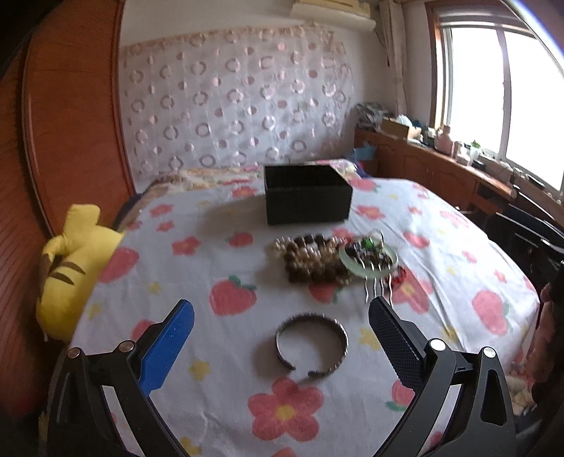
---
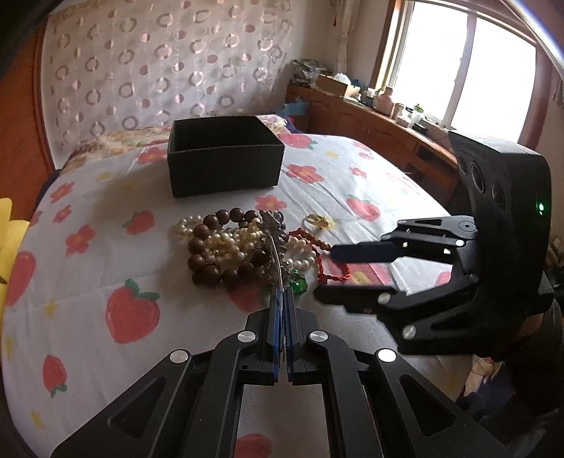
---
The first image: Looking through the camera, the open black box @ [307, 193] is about 29.6cm away.
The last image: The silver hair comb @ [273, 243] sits 14.7cm from the camera.
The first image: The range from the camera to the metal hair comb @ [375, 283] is 22.1cm.
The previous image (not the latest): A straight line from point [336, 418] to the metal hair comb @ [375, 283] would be 14.9cm long.
